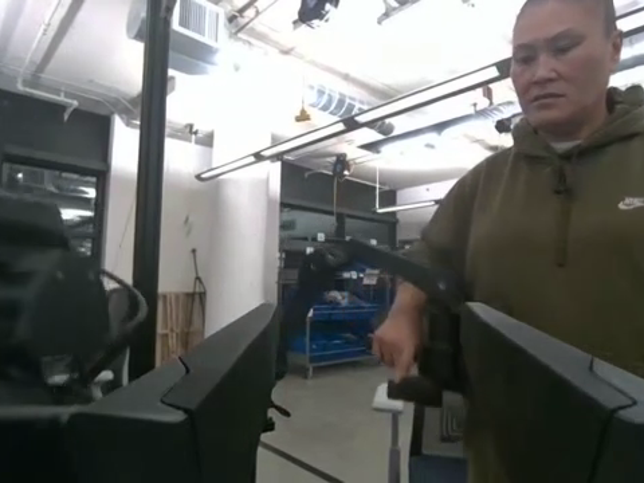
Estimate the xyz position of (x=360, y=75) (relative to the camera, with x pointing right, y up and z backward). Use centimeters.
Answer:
(35.3, 151.6, -397.6)

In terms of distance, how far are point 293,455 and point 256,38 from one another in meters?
3.25

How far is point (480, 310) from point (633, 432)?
0.154 feet

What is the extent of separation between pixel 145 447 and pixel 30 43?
15.741 ft

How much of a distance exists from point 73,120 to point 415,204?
14.079ft

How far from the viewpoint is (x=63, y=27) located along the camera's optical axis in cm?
355.9

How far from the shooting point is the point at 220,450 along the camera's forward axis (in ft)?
0.22

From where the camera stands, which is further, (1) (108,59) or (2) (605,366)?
(1) (108,59)

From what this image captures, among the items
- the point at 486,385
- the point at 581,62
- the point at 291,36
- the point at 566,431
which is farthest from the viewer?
the point at 291,36

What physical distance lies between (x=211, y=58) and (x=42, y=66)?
1.89 m

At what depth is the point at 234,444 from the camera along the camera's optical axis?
7.3 centimetres

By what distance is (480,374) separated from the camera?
0.09 metres

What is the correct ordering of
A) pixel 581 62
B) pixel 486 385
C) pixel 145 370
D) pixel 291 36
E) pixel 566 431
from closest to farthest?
1. pixel 566 431
2. pixel 486 385
3. pixel 581 62
4. pixel 145 370
5. pixel 291 36

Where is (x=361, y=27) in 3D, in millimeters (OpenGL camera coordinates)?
(309, 1656, -3357)

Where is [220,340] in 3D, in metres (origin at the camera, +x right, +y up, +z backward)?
(-0.019, -0.018, -0.081)

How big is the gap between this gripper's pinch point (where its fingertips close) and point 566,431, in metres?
0.05

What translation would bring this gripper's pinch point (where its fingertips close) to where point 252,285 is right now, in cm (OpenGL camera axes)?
(-79.9, -48.0, -488.9)

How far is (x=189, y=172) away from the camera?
518.8cm

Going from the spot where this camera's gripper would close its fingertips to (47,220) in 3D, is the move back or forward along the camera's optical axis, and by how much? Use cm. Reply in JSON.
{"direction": "forward", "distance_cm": 27.8}

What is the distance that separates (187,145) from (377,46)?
264.9cm

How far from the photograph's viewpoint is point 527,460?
0.08m

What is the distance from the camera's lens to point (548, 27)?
580 millimetres

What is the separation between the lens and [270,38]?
3.65 meters

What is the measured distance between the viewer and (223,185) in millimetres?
5215

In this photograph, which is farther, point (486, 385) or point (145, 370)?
point (145, 370)

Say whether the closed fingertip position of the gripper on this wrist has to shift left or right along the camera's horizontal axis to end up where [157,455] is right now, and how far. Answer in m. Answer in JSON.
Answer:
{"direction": "left", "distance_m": 0.032}

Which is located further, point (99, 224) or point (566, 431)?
point (99, 224)
